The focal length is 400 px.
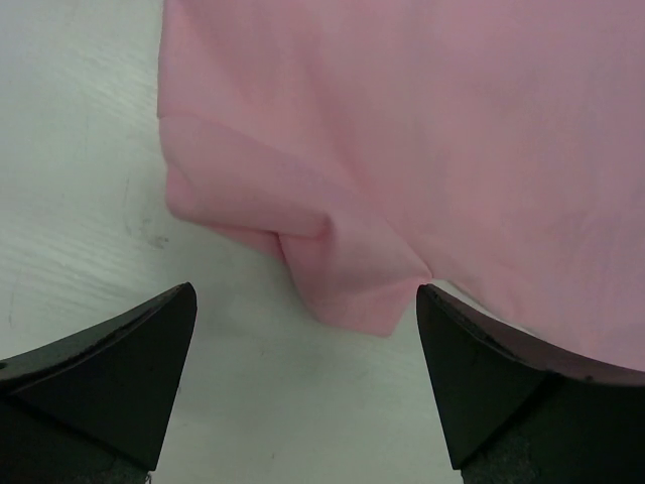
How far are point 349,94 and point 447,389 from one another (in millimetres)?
162

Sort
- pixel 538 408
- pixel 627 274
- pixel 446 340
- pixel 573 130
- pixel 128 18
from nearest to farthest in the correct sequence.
pixel 538 408
pixel 446 340
pixel 128 18
pixel 573 130
pixel 627 274

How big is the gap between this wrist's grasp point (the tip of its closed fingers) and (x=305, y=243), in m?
0.065

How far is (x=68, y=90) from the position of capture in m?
0.180

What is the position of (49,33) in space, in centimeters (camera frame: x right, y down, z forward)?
(-12.1, -9.5, 17.5)

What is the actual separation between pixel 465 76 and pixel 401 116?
0.155ft

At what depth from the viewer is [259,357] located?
225 mm

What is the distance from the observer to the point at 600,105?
0.263 m

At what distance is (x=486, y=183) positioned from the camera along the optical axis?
0.247 metres

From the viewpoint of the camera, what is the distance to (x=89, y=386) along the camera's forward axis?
81mm

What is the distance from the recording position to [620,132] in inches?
10.67

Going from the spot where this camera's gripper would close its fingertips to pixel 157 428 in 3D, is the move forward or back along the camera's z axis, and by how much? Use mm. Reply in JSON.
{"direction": "back", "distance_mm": 35}

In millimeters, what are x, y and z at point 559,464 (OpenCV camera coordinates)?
(40, 36, 65)

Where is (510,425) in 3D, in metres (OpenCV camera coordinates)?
(0.037, 0.035, 0.077)

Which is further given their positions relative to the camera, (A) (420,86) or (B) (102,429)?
(A) (420,86)

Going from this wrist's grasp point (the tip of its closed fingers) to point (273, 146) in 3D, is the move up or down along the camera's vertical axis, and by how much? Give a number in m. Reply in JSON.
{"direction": "up", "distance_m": 0.070}

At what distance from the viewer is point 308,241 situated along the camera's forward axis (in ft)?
0.691

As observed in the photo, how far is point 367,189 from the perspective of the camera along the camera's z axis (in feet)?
0.745

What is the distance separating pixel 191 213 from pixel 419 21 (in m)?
0.164

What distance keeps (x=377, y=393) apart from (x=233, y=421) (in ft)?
0.294

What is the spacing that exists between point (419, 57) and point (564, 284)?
0.187m

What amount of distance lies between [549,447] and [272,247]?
0.169m

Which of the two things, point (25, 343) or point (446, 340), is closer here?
point (446, 340)

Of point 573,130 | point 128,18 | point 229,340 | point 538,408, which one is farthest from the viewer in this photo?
point 573,130

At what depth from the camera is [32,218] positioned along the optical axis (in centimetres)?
18.3

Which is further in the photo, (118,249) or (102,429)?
(118,249)

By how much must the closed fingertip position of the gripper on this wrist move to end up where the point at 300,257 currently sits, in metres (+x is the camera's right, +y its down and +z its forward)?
(-0.006, -0.011, 0.064)
